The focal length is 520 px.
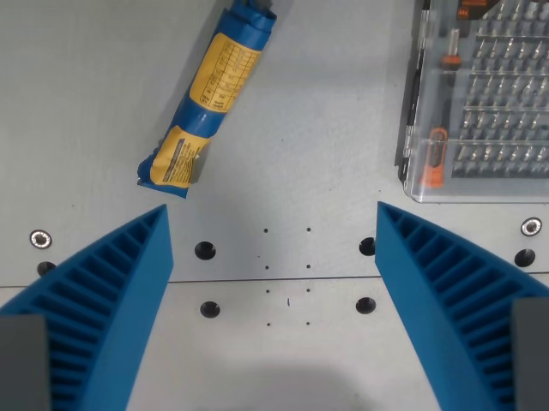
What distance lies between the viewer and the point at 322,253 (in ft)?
1.481

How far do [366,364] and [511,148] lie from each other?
0.243 meters

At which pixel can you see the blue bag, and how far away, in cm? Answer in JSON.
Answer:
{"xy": [210, 94], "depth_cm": 35.2}

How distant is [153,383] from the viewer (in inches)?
20.15

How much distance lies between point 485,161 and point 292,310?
0.687 feet

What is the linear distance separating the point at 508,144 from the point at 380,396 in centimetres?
28.0

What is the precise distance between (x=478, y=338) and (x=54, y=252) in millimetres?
410

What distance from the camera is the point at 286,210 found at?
1.420 ft

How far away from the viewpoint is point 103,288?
0.118 metres

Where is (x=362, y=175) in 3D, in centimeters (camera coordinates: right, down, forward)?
(6.9, -2.8, 42.0)

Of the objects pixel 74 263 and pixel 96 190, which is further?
pixel 96 190

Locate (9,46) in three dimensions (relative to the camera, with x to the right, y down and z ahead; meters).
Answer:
(-0.189, -0.116, 0.369)

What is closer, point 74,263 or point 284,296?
point 74,263

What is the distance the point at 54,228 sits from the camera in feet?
1.422

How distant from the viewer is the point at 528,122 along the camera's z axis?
0.386 m

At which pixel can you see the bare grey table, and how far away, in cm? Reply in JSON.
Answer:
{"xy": [326, 162], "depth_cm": 41.5}

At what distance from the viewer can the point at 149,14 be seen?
0.362m

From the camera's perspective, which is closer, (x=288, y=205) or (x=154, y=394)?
(x=288, y=205)

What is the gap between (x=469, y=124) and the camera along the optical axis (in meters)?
0.386
